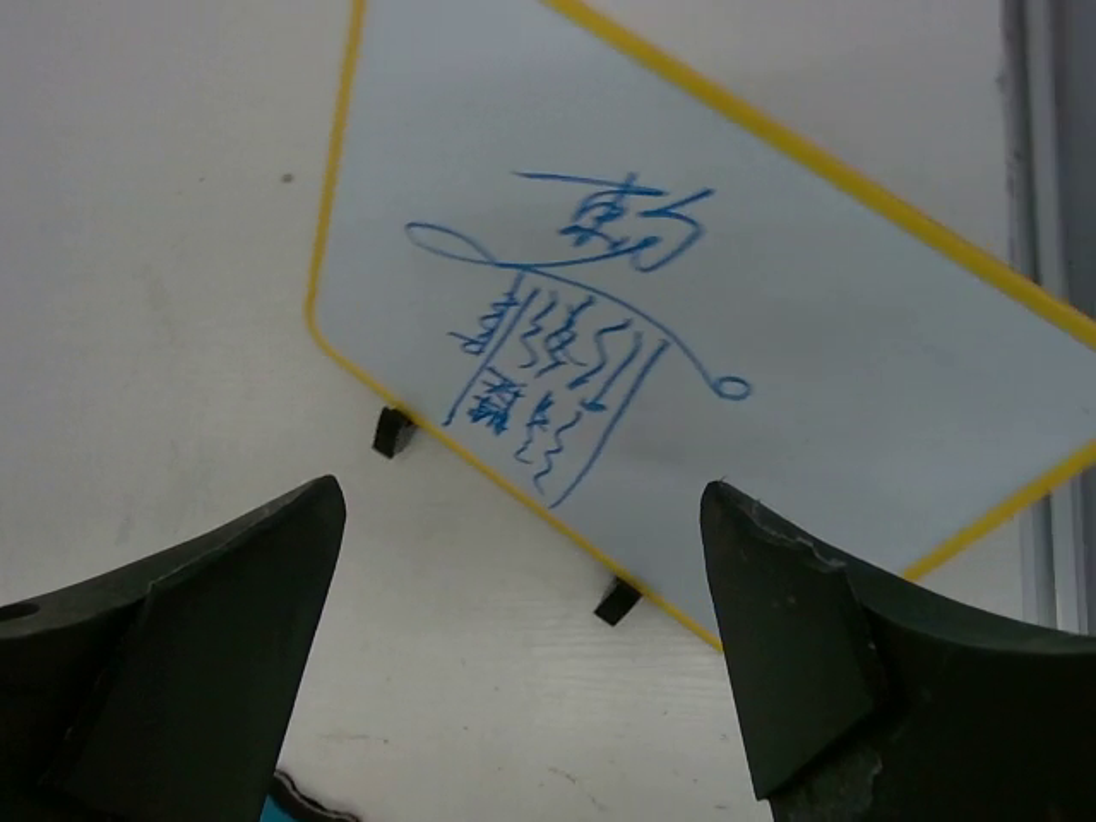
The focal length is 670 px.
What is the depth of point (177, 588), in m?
0.085
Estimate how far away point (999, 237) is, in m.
0.334
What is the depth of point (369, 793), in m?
0.380
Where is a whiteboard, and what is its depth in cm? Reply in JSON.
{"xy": [603, 274], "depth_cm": 26.0}
